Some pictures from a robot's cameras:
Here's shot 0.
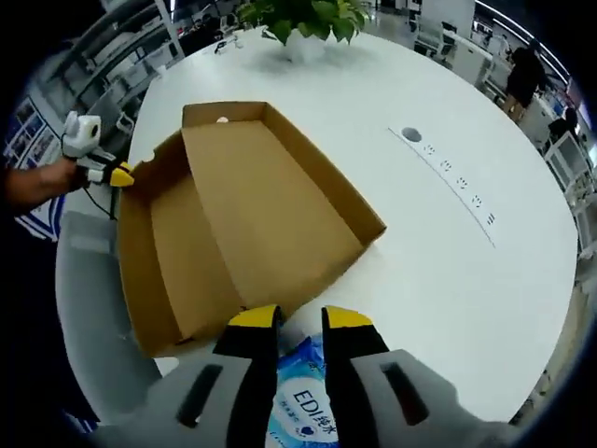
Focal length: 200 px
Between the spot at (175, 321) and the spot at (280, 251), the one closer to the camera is the spot at (280, 251).
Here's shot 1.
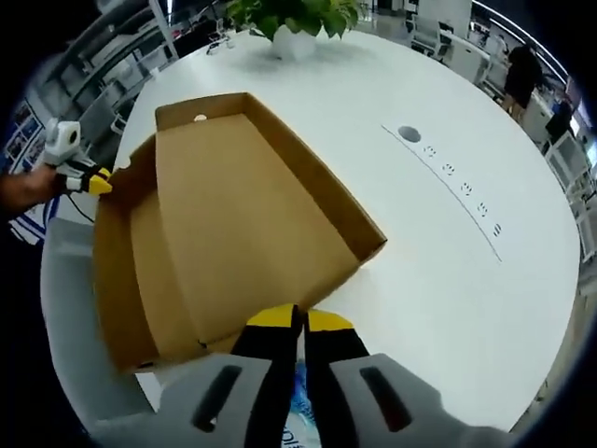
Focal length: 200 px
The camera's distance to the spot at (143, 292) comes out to 21 cm.
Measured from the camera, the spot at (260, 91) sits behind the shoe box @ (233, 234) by 22 cm.
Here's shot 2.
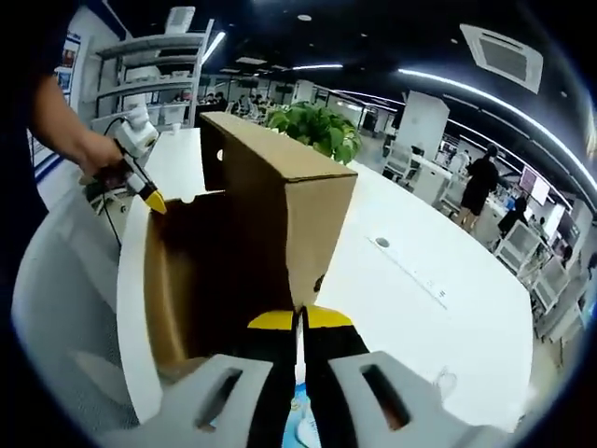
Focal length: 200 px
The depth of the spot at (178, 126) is 116 cm.
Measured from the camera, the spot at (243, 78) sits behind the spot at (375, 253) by 491 cm.
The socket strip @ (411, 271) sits 41 cm from the camera.
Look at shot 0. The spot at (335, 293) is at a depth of 22 cm.
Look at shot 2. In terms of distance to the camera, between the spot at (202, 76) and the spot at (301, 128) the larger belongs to the spot at (202, 76).
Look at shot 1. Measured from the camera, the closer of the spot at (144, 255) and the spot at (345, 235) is the spot at (345, 235).
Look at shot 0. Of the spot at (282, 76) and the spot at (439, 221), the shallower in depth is the spot at (439, 221).
